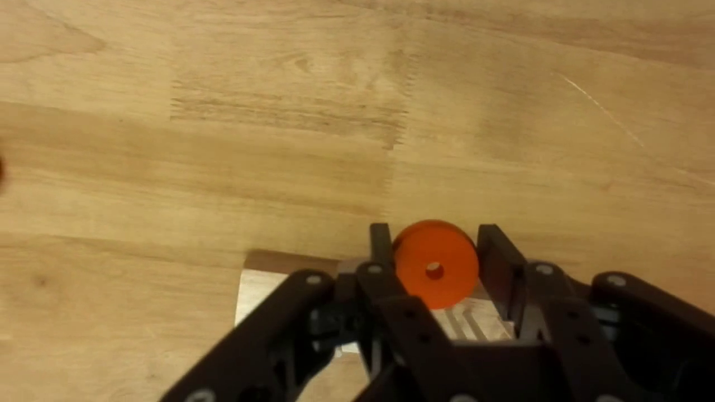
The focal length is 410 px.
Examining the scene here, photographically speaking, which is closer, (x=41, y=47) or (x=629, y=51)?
(x=41, y=47)

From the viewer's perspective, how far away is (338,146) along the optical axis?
24.7 centimetres

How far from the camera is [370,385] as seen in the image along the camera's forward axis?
0.085m

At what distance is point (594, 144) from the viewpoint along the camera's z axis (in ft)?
0.876

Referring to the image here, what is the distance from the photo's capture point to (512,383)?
3.30 inches

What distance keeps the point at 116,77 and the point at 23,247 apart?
0.119m

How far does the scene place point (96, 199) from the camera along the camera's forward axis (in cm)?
24.0

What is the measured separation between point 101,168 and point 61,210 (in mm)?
36

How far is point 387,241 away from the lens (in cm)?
14.7

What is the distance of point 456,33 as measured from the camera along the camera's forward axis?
0.234 metres

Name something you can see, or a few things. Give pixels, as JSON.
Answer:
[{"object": "orange ring", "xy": [433, 291]}, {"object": "board", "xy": [260, 291]}]

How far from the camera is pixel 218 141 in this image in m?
0.238

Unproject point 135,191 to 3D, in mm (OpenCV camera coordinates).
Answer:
(-132, -7, 241)

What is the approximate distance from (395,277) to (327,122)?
14.2 cm

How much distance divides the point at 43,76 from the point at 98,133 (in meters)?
0.037

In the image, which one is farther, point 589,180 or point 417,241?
point 589,180

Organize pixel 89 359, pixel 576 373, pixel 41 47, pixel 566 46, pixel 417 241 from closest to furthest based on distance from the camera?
pixel 576 373
pixel 417 241
pixel 41 47
pixel 566 46
pixel 89 359

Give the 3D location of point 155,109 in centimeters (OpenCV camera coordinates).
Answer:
(-11.4, -5.3, 22.9)
